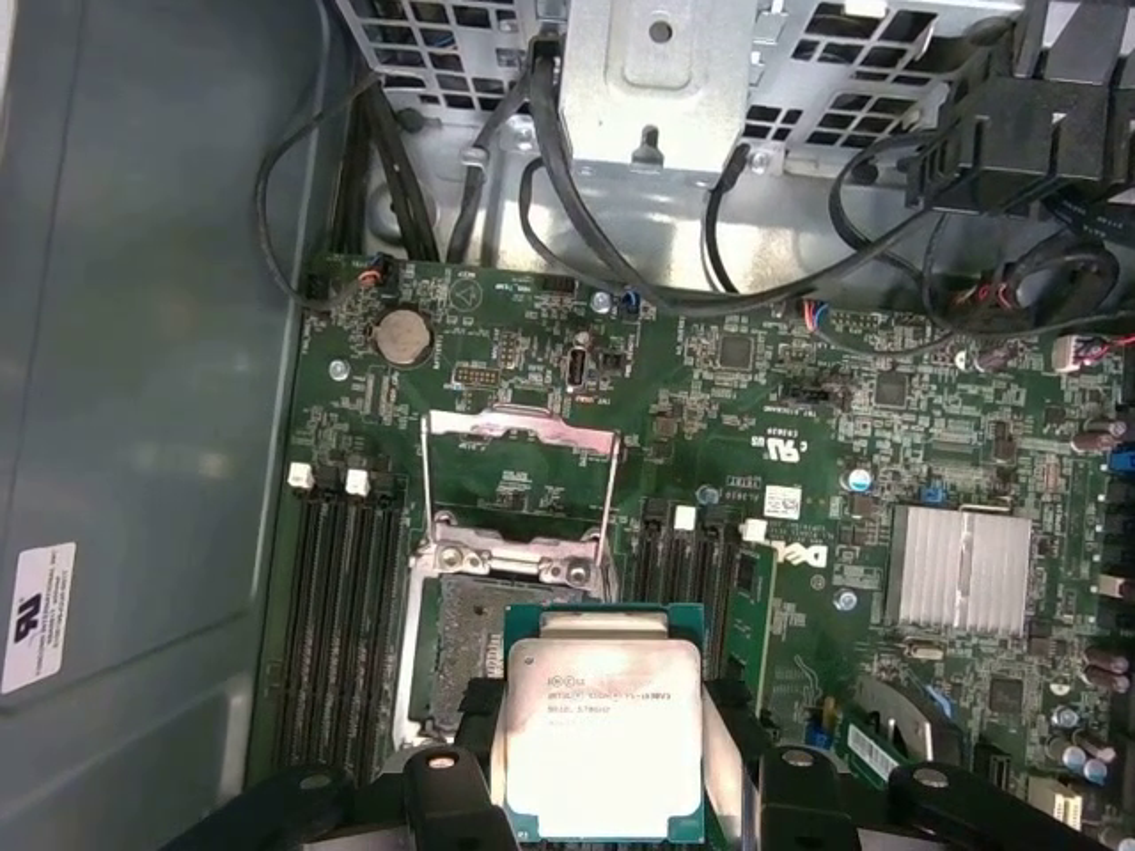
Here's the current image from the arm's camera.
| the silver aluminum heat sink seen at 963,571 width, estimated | 47 mm |
